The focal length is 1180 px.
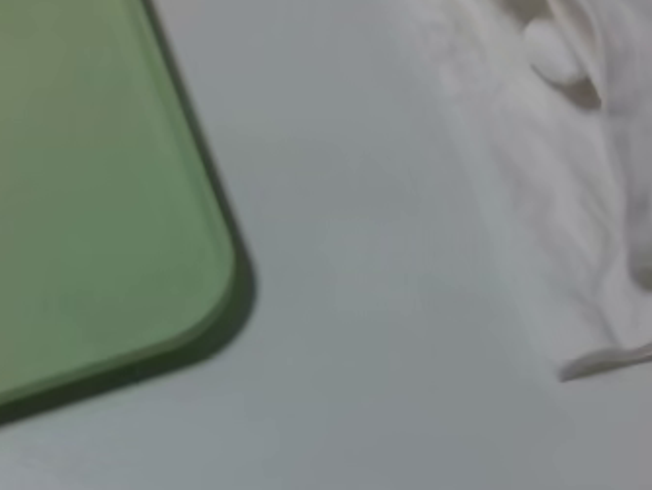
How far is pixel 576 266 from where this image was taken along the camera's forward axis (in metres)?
0.414

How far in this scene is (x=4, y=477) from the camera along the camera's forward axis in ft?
1.267

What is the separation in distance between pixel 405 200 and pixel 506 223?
0.039 meters

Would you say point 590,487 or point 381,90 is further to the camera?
point 381,90

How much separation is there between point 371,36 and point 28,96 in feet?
0.461

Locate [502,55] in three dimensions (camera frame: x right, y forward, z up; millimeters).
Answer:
(68, 471, 73)

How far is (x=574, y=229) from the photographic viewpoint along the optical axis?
42.2cm

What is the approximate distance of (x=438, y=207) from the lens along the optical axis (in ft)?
1.436

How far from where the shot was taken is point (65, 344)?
0.410m

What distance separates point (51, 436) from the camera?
0.395 meters

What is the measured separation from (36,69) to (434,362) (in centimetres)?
20.8

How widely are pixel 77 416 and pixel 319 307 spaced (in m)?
0.092

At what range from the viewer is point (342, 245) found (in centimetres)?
43.2

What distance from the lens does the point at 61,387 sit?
1.325 ft

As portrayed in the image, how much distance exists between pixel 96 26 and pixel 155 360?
16.2cm

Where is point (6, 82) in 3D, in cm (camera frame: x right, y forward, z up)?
(-12.9, 48.2, 6.5)

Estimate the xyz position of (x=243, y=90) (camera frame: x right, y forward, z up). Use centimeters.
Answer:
(-3.3, 47.7, 6.1)

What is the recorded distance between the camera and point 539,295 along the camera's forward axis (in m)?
0.410
